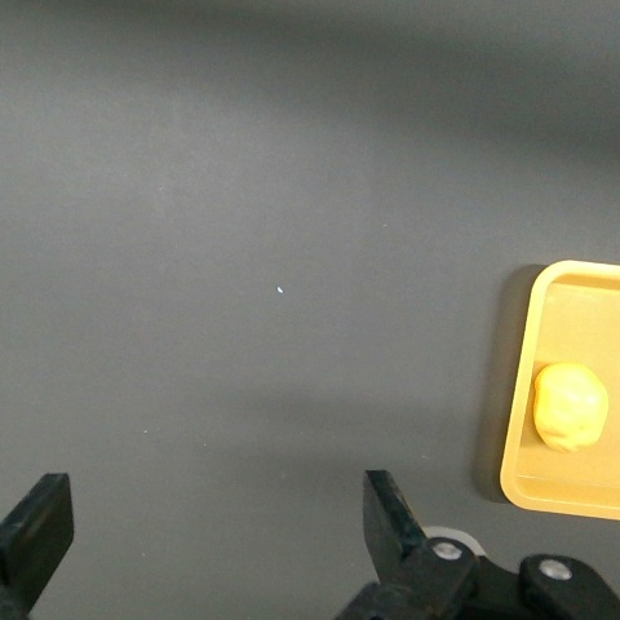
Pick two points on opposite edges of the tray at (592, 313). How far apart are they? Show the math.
True size ~ 26.3 cm
Edge pixels: (578, 515), (606, 266)
Apparent size = sqrt((606 - 578)**2 + (515 - 266)**2) = 251 px
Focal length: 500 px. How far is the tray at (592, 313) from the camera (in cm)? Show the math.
Depth = focal length * true size / apparent size = 500 * 26.3 / 251 = 52.4 cm
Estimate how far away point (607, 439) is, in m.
0.539
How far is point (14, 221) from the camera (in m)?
0.532
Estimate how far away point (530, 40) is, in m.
0.503
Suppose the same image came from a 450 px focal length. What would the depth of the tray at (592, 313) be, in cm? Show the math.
Depth = focal length * true size / apparent size = 450 * 26.3 / 251 = 47.2 cm
